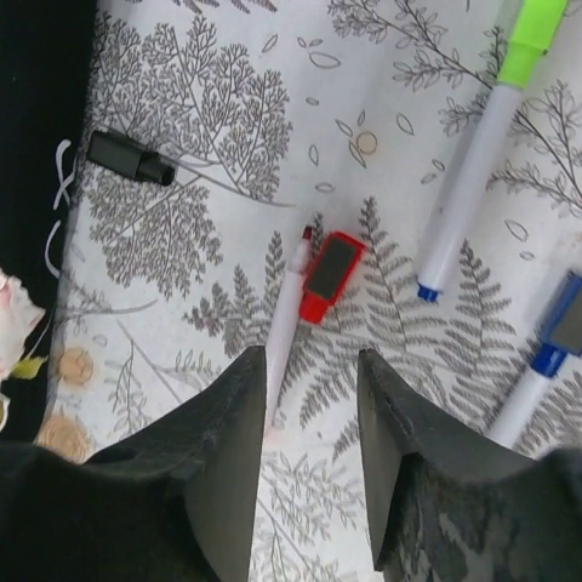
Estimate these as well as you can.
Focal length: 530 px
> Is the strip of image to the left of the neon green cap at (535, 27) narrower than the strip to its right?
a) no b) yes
a
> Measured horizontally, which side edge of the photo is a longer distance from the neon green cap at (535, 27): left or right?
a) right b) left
b
